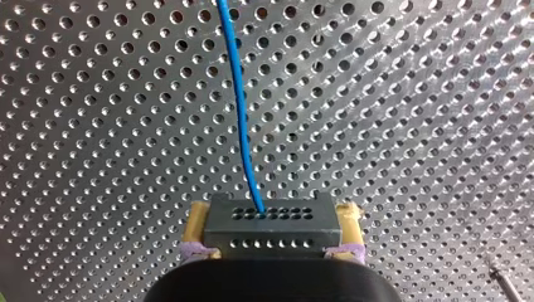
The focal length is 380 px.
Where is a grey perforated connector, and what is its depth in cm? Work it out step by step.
Pixel: (271, 220)
Opposite edges: (202, 224), (339, 224)
Size in the image = 339 - 202 = 137 px
Physical size ≈ 4.2 cm
Distance from the camera = focal length × physical size / size in the image = 380 × 4.2 / 137 = 11.6 cm
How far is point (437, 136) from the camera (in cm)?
31.5
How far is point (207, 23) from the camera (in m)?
0.270
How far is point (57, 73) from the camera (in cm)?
29.5
